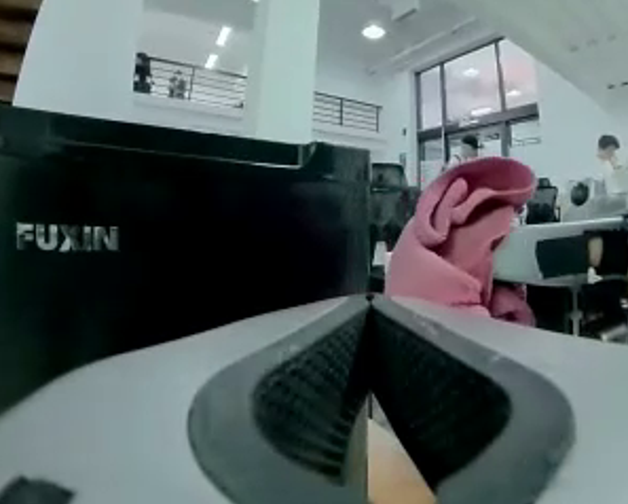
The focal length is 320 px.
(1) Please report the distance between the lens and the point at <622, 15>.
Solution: 1.50 meters
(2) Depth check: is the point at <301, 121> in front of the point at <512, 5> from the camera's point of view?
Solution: yes
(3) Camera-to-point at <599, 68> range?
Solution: 2.49 meters
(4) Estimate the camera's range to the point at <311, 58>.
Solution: 1.08 meters
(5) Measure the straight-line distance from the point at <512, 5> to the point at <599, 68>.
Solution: 2.02 meters
